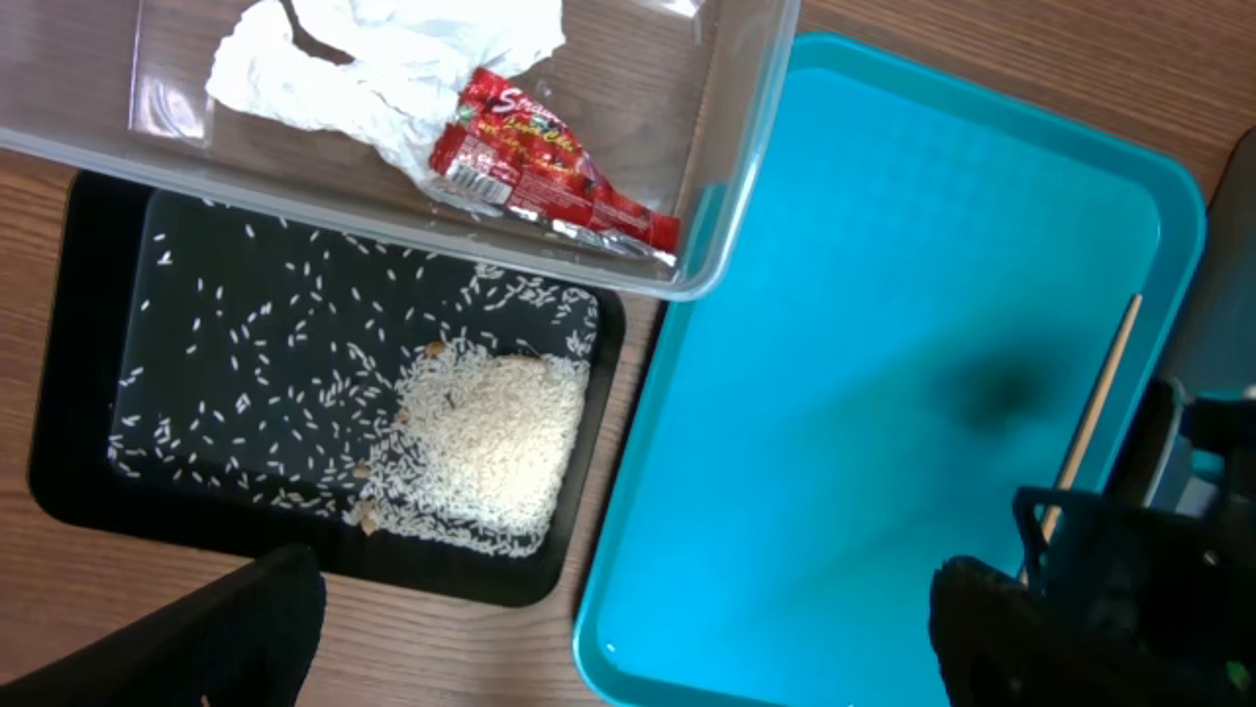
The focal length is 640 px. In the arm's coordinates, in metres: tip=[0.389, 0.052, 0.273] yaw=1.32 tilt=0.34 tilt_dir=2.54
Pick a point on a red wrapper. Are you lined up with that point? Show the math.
Red wrapper: pixel (513, 158)
Where the gripper would land: (571, 347)
Error right in the picture ≈ -0.031 m
Error up in the picture ≈ 0.100 m
Picture right, in the arm's axes = (cos(yaw), sin(yaw)) = (cos(1.32), sin(1.32)) = (0.248, 0.969)
Picture up, in the arm's axes = (-sin(yaw), cos(yaw)) = (-0.969, 0.248)
Move = error right × picture right + error up × picture up = -0.031 × (0.248, 0.969) + 0.100 × (-0.969, 0.248) = (-0.105, -0.005) m
Target = tip + move = (0.389, 0.052) + (-0.105, -0.005) = (0.284, 0.047) m
Distance to move = √((-0.105)² + (-0.005)²) = 0.105 m
Lined up (within 0.02 m)? 0.105 ≥ 0.02, so no
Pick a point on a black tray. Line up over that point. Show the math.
Black tray: pixel (171, 511)
Where the gripper would land: (571, 347)
Error right in the picture ≈ -0.223 m
Error up in the picture ≈ -0.091 m
Picture right, in the arm's axes = (cos(yaw), sin(yaw)) = (cos(1.32), sin(1.32)) = (0.248, 0.969)
Picture up, in the arm's axes = (-sin(yaw), cos(yaw)) = (-0.969, 0.248)
Move = error right × picture right + error up × picture up = -0.223 × (0.248, 0.969) + (-0.091) × (-0.969, 0.248) = (0.033, -0.239) m
Target = tip + move = (0.389, 0.052) + (0.033, -0.239) = (0.422, -0.187) m
Distance to move = √(0.033² + (-0.239)²) = 0.241 m
Lined up before the move (within 0.02 m)? 0.241 ≥ 0.02, so no
